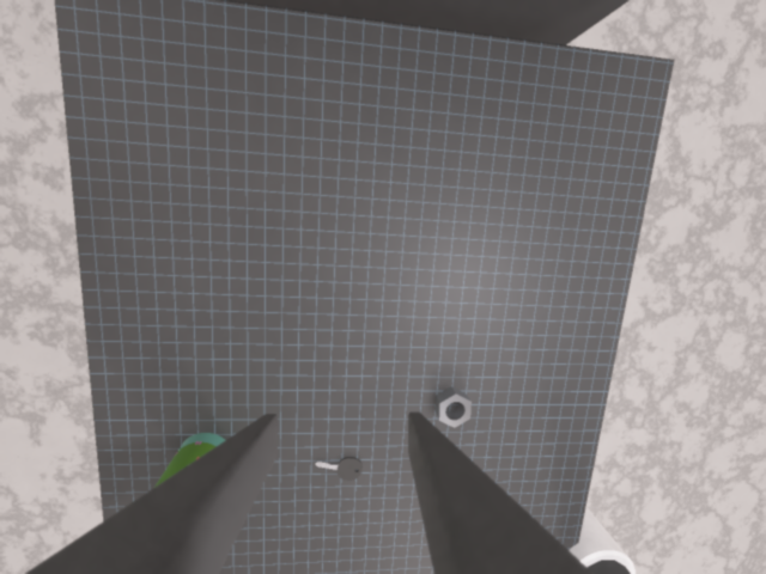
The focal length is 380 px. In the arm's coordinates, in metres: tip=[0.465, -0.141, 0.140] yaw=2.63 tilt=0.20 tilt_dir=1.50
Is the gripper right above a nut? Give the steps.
Nut: at (459, 411)
Going straight down, the gripper lands at: (338, 297)
Error right in the picture ~ 0.121 m
Error up in the picture ~ -0.121 m
Picture right, in the arm's axes = (cos(yaw), sin(yaw)) = (cos(2.63), sin(2.63)) = (-0.872, 0.490)
Picture up, in the arm's axes = (-sin(yaw), cos(yaw)) = (-0.490, -0.872)
Move = error right * picture right + error up * picture up = 0.121 * (-0.872, 0.490) + (-0.121) * (-0.490, -0.872) = (-0.046, 0.165) m
Goal = tip + move = (0.465, -0.141) + (-0.046, 0.165) = (0.419, 0.024) m
Distance to move = sqrt((-0.046)**2 + 0.165**2) = 0.171 m
Lined up (within 0.02 m)? 0.171 >= 0.02, so no
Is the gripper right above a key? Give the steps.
Key: at (345, 468)
Going straight down, the gripper lands at: (338, 297)
Error right in the picture ~ 0.004 m
Error up in the picture ~ -0.181 m
Picture right, in the arm's axes = (cos(yaw), sin(yaw)) = (cos(2.63), sin(2.63)) = (-0.872, 0.490)
Picture up, in the arm's axes = (-sin(yaw), cos(yaw)) = (-0.490, -0.872)
Move = error right * picture right + error up * picture up = 0.004 * (-0.872, 0.490) + (-0.181) * (-0.490, -0.872) = (0.085, 0.160) m
Goal = tip + move = (0.465, -0.141) + (0.085, 0.160) = (0.550, 0.019) m
Distance to move = sqrt(0.085**2 + 0.160**2) = 0.181 m
Lined up (within 0.02 m)? 0.181 >= 0.02, so no
